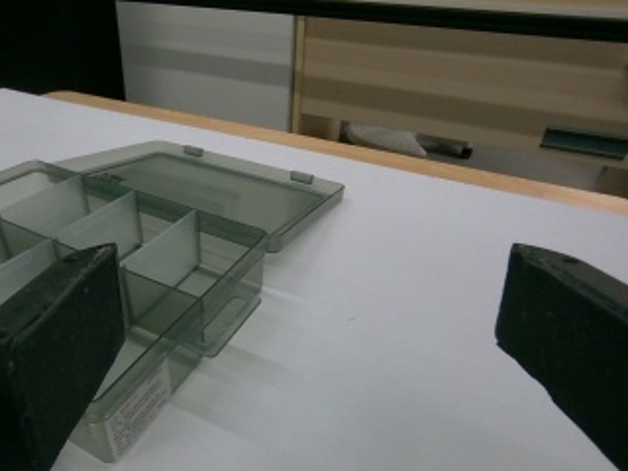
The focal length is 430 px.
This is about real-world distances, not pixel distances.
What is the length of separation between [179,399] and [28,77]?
4.661ft

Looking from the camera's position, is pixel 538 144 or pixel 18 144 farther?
pixel 538 144

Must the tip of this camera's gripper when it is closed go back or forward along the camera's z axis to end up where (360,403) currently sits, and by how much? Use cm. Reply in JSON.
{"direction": "forward", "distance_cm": 8.2}

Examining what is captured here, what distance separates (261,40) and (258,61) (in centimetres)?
7.1

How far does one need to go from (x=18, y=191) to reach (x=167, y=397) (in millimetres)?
199

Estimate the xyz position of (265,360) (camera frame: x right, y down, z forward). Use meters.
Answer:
(-0.024, 0.062, 0.211)

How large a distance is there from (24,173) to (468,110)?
126.7 cm

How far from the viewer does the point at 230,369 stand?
203mm

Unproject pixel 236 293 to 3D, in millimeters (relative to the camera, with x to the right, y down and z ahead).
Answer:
(-41, 30, 219)

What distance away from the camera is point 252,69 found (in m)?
1.470

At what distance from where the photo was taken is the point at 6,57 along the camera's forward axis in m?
1.129

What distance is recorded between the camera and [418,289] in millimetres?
269

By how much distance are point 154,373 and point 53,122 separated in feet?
1.423

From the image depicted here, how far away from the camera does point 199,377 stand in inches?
7.79

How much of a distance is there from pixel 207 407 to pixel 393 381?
8.8 centimetres

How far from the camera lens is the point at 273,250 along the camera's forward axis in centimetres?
27.1

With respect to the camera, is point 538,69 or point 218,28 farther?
point 218,28

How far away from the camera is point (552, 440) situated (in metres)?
0.189

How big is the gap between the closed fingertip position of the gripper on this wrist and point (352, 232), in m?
0.208

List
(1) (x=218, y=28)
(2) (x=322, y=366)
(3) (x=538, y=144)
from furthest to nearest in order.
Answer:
(1) (x=218, y=28) → (3) (x=538, y=144) → (2) (x=322, y=366)

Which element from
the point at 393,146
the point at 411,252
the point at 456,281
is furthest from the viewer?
the point at 393,146

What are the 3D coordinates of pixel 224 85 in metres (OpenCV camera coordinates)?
(-0.330, -0.552, 1.541)

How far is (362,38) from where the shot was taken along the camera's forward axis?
130.9cm

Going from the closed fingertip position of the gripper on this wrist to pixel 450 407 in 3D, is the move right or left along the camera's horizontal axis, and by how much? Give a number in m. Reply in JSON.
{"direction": "right", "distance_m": 0.063}

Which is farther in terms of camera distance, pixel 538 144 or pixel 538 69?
pixel 538 144

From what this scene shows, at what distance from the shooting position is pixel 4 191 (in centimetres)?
26.8

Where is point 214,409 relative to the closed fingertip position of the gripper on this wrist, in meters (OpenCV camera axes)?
(-0.041, 0.070, 0.072)
